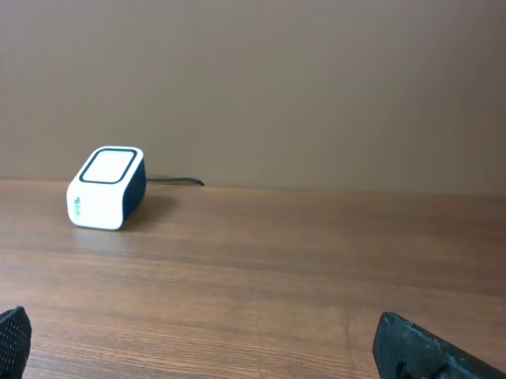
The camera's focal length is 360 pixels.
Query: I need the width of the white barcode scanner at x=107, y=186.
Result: 11.1 centimeters
